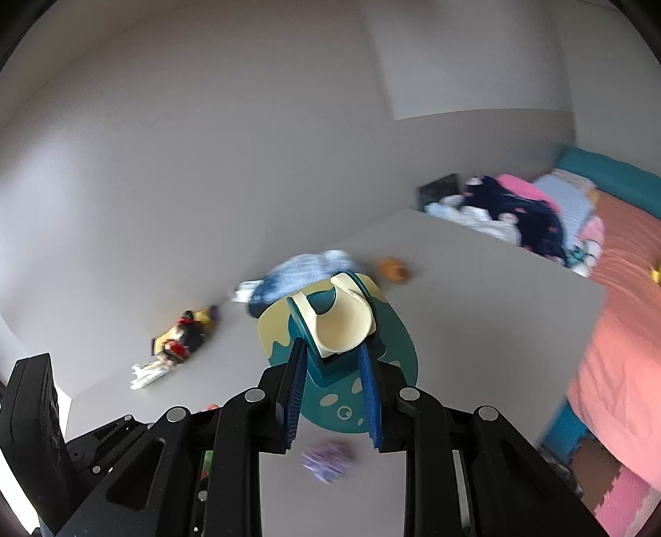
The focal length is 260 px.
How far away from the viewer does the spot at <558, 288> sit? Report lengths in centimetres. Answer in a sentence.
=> From where the picture was taken, the spot at <558, 288> is about 28.1cm away.
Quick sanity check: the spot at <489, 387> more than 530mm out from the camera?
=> no
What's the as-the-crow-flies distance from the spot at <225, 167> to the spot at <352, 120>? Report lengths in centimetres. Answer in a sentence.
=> A straight line from the spot at <225, 167> to the spot at <352, 120> would be 26.8cm long.
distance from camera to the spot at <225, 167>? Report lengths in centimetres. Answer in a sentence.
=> From the viewpoint of this photo, the spot at <225, 167> is 40.2cm away.
